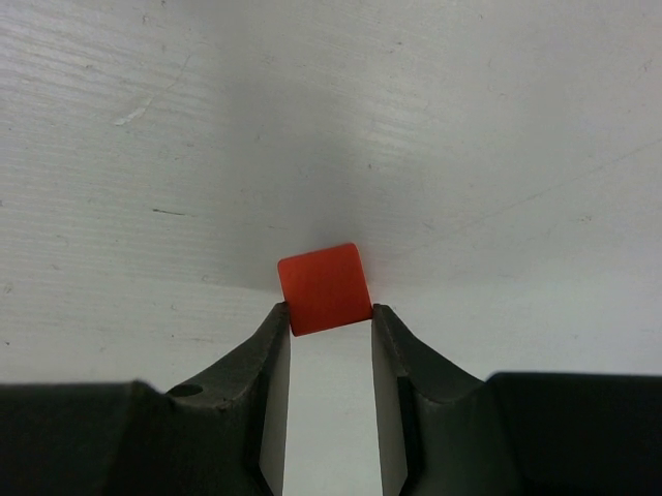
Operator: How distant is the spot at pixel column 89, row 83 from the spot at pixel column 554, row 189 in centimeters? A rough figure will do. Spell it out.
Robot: Fourteen centimetres.
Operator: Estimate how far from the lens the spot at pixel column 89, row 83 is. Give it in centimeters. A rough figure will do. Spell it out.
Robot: Ten centimetres.
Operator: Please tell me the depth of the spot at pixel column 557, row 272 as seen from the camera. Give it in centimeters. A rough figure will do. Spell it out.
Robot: Sixteen centimetres.
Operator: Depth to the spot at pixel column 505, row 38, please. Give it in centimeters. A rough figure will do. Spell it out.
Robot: Ten centimetres.
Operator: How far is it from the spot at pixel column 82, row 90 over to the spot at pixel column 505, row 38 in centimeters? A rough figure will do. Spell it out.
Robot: Eleven centimetres.
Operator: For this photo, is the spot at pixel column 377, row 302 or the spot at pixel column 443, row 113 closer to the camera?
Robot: The spot at pixel column 443, row 113.
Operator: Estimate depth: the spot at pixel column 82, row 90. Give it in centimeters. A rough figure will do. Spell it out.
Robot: Ten centimetres.
